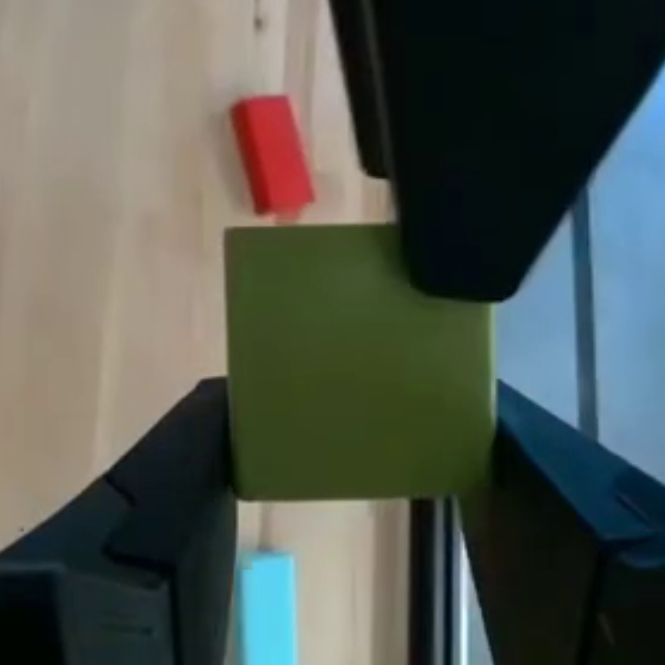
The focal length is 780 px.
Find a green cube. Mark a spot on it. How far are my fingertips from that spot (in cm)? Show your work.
Where the fingertips would meet: at (343, 406), depth: about 10.9 cm
Green cube: at (361, 377), depth: about 8.7 cm
Forward = object depth - fingertip depth = 8.7 - 10.9 = -2.2 cm
Right of the fingertips: about 0.0 cm
Down from the fingertips: about -0.7 cm
Straight-line distance = sqrt(forward^2 + right^2 + down^2) = sqrt((-2.2)^2 + 0.0^2 + (-0.7)^2) = 2.3 cm
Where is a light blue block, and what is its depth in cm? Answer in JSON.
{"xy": [265, 570], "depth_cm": 36.9}
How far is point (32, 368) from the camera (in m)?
0.339
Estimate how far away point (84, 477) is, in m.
0.344
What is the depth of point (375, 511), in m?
0.427
